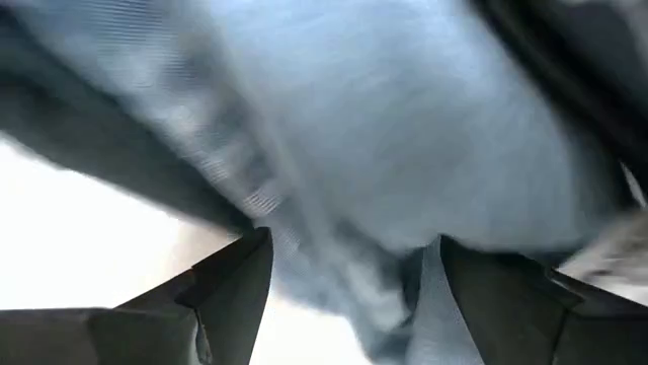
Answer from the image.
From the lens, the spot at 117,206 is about 6.1 in away.
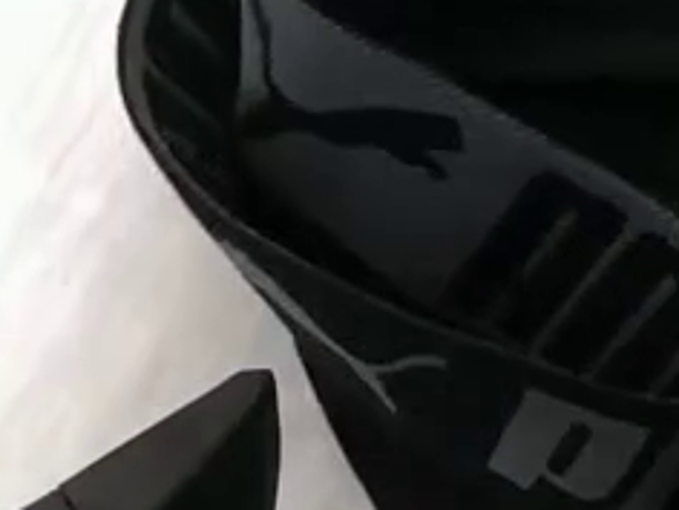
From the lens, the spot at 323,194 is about 4.8 in away.
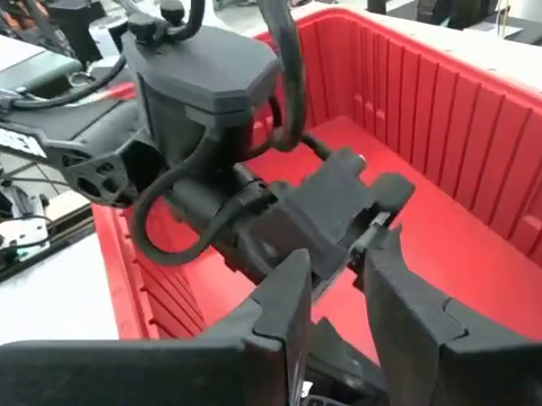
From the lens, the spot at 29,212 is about 28.1 in away.
